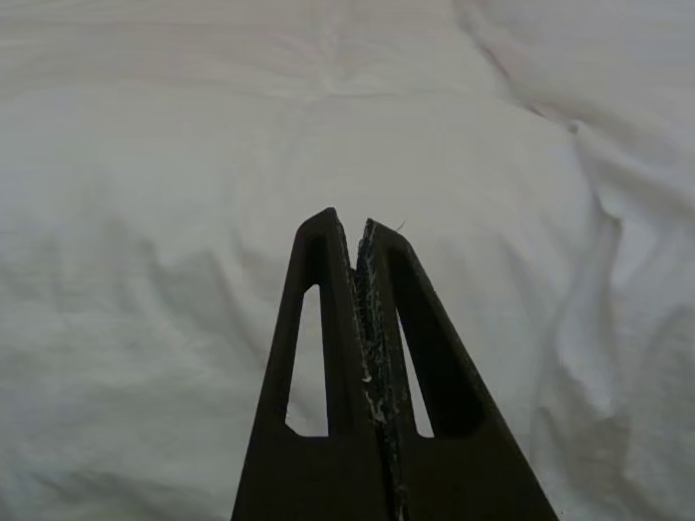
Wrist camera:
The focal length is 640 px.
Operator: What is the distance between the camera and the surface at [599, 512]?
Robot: around 16.1 inches
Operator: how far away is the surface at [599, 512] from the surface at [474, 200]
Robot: around 8.5 inches
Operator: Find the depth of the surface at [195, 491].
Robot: around 17.1 inches
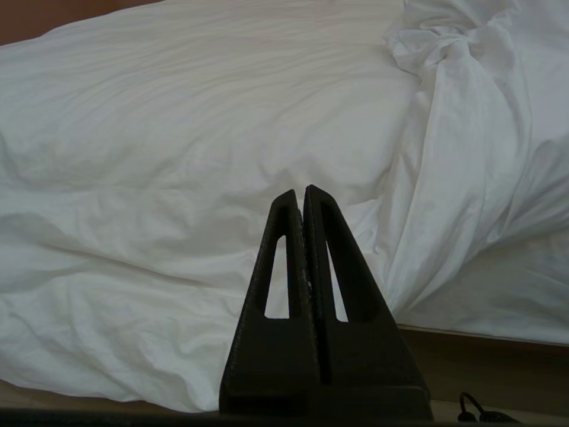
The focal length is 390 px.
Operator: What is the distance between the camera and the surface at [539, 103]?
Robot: around 16.3 inches
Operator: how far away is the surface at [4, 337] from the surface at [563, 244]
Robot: around 29.0 inches
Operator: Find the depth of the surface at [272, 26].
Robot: around 38.5 inches
